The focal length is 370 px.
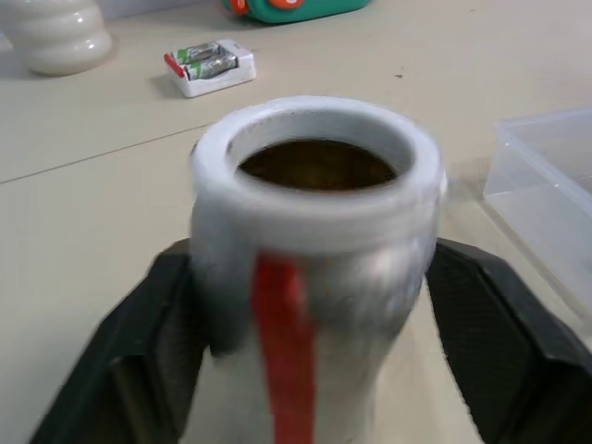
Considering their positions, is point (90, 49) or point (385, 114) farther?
point (90, 49)

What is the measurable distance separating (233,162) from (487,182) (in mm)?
192

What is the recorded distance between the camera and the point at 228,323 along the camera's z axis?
0.228 ft

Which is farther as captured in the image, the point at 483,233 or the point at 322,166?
the point at 483,233

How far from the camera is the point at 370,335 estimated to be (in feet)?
0.226

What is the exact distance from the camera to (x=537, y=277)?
6.66 inches

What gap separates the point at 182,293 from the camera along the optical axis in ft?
0.219

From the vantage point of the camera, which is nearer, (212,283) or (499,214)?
(212,283)

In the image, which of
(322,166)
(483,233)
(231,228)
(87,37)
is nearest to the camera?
(231,228)

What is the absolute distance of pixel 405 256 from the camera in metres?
0.063

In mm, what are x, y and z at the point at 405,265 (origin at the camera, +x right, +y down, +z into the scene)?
(19, 7, 64)

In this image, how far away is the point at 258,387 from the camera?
0.074 meters

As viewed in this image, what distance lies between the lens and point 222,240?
6.1 centimetres

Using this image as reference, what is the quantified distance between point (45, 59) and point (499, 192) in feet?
1.606

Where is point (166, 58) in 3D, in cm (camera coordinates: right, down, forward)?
(-13.6, -16.9, 37.4)

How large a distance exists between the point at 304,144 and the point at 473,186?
177 mm

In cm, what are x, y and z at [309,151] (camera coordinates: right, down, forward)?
(0.3, -1.5, 8.0)

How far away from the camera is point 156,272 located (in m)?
0.069

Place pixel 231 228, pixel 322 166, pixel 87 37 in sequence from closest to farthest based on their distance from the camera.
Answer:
pixel 231 228 → pixel 322 166 → pixel 87 37

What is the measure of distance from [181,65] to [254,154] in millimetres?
323

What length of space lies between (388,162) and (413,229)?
0.75 inches

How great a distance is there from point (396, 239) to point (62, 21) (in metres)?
0.491

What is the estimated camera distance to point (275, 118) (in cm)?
7.4
